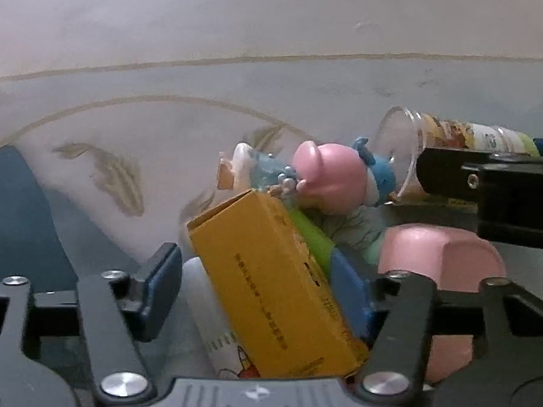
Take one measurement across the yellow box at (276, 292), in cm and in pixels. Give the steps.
Real span ≈ 3.5 cm
Edges: (230, 320), (319, 268)
Apparent span = sqrt((319 - 230)^2 + (320 - 268)^2) = 103 px
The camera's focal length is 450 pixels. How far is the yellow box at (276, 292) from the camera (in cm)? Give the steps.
Depth = focal length * real span / apparent span = 450 * 3.5 / 103 = 15.3 cm
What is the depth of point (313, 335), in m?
0.134
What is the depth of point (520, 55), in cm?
32.1
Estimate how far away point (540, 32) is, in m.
0.356
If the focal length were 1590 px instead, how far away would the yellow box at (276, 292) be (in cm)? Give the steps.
Depth = focal length * real span / apparent span = 1590 * 3.5 / 103 = 54.0 cm
